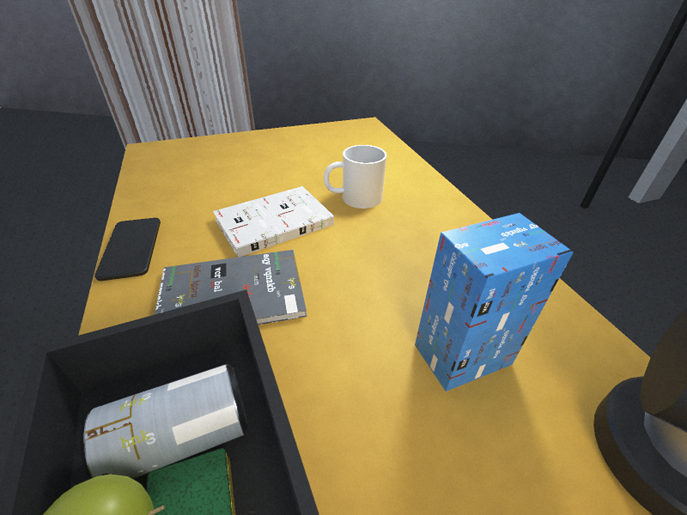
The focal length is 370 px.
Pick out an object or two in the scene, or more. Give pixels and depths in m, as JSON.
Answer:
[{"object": "can", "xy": [163, 425], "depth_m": 0.300}, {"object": "box", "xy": [486, 296], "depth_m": 0.306}, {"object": "mug", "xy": [360, 176], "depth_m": 0.636}, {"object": "book", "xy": [271, 220], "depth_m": 0.612}]

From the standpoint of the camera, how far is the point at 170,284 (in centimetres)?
50.1

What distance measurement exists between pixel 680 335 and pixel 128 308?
59.3cm

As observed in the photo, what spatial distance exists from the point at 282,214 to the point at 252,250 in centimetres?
9.0

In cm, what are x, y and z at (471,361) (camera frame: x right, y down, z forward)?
(13.1, 10.7, 37.5)

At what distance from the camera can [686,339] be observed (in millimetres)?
292

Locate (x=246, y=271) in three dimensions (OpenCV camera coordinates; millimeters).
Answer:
(-138, 20, 523)

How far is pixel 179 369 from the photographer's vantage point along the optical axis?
41.1 cm

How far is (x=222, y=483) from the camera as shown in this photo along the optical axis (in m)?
0.30

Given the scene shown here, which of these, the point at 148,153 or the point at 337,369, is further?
the point at 148,153

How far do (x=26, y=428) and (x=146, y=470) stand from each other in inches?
3.83

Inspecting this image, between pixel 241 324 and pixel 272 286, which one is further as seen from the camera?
pixel 272 286

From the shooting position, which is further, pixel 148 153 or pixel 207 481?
pixel 148 153

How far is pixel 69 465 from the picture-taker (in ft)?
1.08

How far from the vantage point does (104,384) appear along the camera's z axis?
15.50 inches

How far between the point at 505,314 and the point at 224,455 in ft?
0.92

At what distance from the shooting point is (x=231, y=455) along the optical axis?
34.3 cm

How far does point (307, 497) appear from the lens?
25.5 centimetres
